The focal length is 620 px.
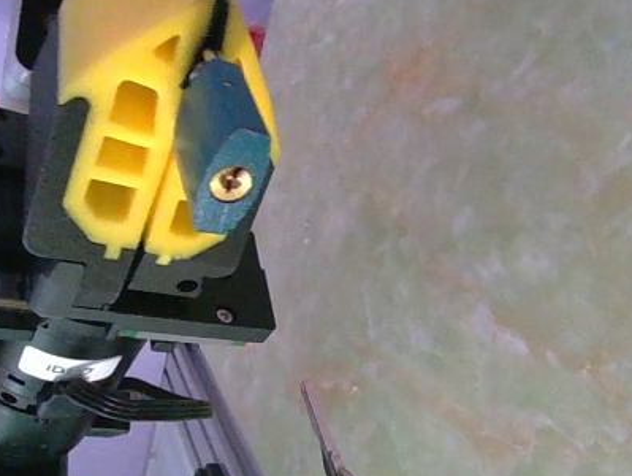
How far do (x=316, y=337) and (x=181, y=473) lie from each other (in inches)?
12.01

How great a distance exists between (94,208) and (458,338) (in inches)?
6.65

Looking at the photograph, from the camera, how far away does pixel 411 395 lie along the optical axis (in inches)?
11.23

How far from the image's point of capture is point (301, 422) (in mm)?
384

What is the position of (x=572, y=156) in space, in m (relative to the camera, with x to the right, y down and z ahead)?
(0.093, -0.029, 0.221)

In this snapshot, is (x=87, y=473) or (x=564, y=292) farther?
(x=87, y=473)

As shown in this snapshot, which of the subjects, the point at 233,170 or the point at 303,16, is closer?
the point at 233,170

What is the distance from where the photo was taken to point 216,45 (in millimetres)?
137

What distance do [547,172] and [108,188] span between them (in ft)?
0.524

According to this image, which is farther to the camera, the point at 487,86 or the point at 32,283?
the point at 487,86

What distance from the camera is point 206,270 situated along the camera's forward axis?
168 mm

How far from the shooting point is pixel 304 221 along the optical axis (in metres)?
0.426

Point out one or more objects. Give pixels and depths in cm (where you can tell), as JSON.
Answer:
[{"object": "small blue lock", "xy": [222, 149], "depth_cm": 11.2}, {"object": "key", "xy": [327, 443]}]

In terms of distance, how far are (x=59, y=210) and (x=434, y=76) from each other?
0.216 m

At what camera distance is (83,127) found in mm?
137

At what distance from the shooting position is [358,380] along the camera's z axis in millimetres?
331

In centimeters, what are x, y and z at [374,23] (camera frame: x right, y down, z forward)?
(3.5, -12.7, 37.6)

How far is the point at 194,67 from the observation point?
0.456 feet
